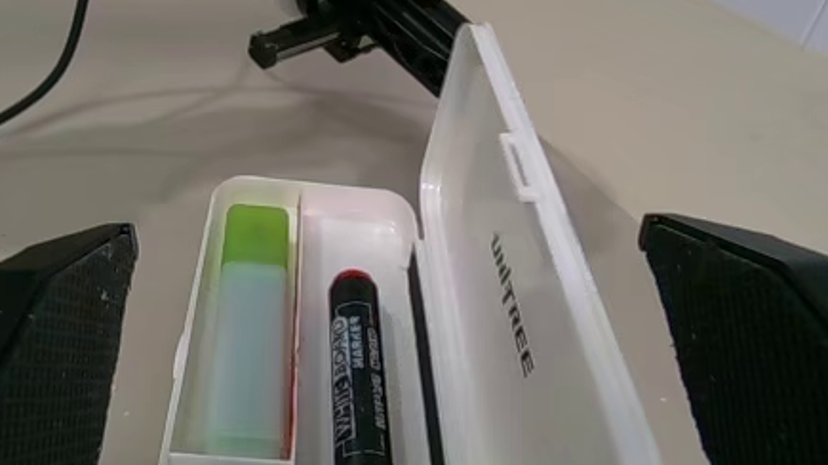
Quick check: is the bright green cap at pixel (x=257, y=231) more than 0.01 m wide?

Yes

Camera stays still; the bright green cap at pixel (x=257, y=231) moves. Right or left to be horizontally centred?

Right

